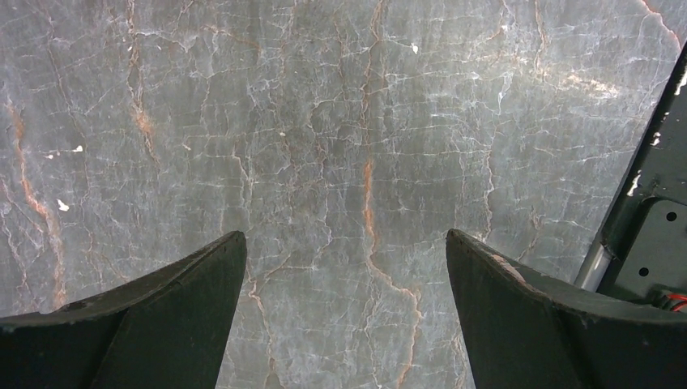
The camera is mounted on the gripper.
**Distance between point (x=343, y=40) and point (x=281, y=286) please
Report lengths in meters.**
0.182

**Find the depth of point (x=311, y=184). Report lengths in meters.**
0.251

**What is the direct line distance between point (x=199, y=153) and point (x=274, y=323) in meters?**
0.140

